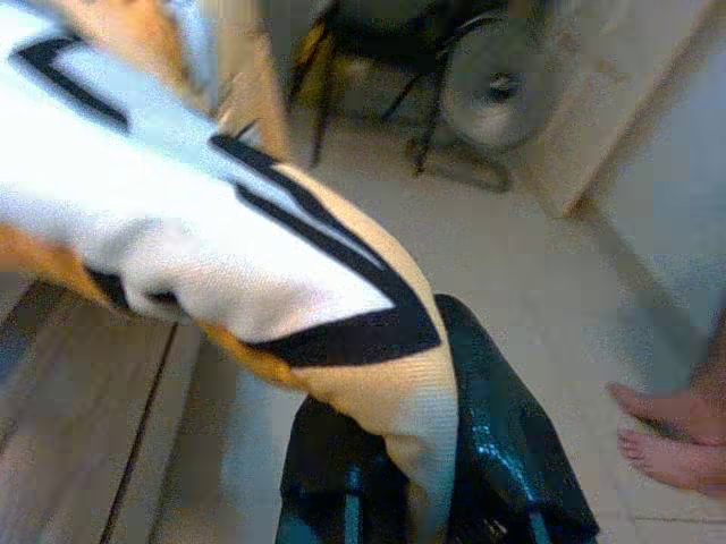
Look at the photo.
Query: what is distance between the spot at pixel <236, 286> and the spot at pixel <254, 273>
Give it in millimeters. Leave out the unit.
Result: 3
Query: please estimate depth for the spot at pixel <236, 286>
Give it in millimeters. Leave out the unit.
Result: 61
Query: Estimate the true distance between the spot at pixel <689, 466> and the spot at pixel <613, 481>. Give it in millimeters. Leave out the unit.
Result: 158
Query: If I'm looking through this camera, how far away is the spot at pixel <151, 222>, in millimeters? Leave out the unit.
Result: 63
